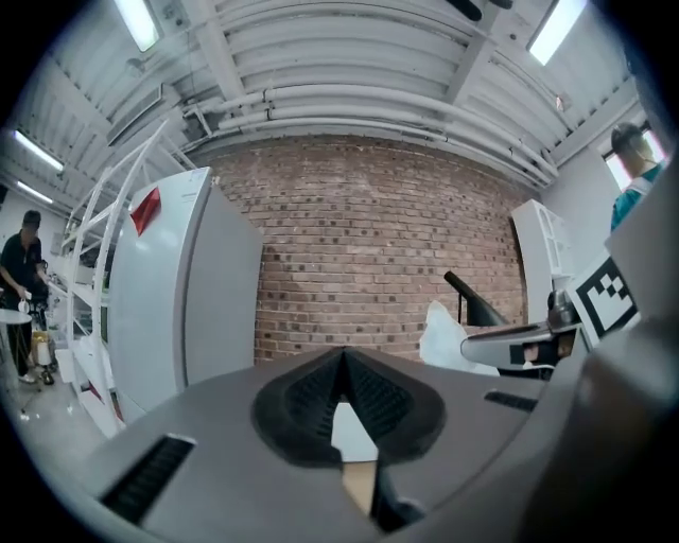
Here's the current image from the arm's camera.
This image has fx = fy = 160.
Which object lies further away from the lens, the spot at <354, 122> or the spot at <222, 266>?
spot at <354, 122>
Let me know the depth of the spot at <366, 206>. In mm, please.
1045
What depth would a depth sensor at the camera report for the spot at <222, 319>? In mm, please.
534
What's the camera's distance to the spot at <384, 213>? In mm, please.
1039
Please compare the spot at <305, 345> and the spot at <349, 193> and say which is nearer to the camera.
spot at <305, 345>
